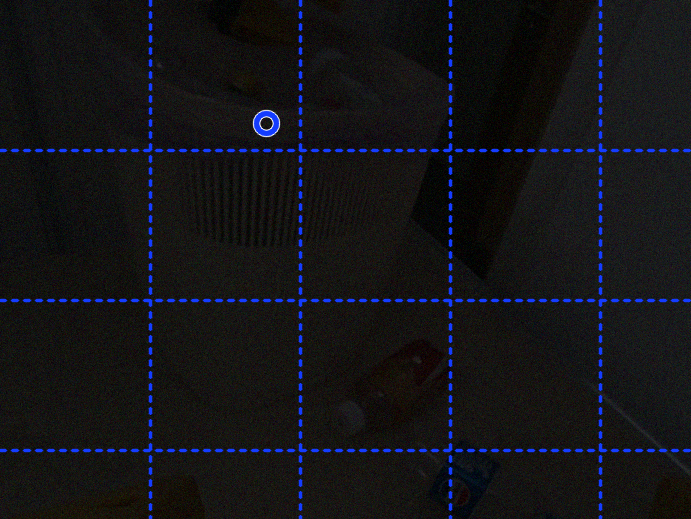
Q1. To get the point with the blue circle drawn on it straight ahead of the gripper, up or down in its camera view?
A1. up

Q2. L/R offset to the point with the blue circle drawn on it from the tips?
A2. 3.7in left

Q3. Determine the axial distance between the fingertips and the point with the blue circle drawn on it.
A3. 10.0in

